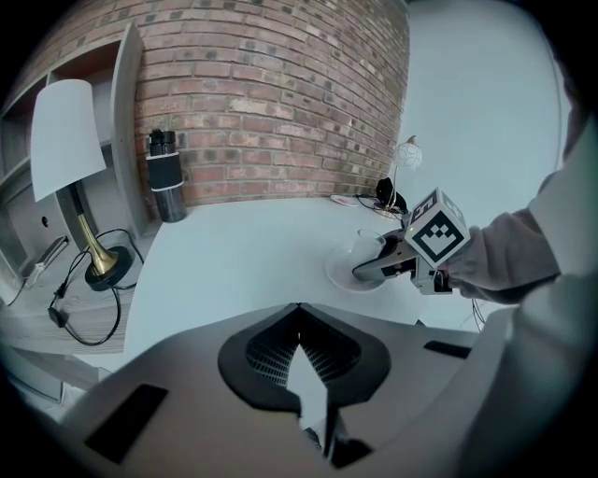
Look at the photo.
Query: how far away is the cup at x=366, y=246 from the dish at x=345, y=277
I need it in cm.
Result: 7.2 cm
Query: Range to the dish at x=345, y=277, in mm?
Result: 253 mm
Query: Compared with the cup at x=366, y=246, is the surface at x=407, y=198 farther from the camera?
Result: yes
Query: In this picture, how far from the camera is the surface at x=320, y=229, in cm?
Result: 41.9 cm
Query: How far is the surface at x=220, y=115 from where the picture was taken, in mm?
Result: 324 mm
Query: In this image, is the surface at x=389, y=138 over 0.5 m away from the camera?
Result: yes
